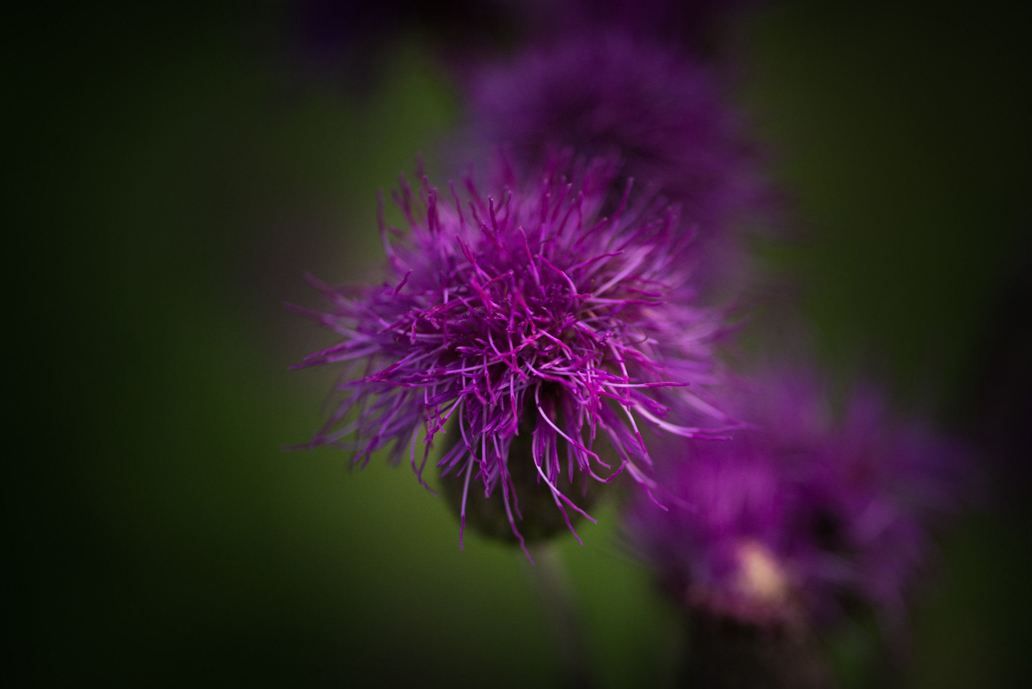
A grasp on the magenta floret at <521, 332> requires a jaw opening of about 1.1 inches.
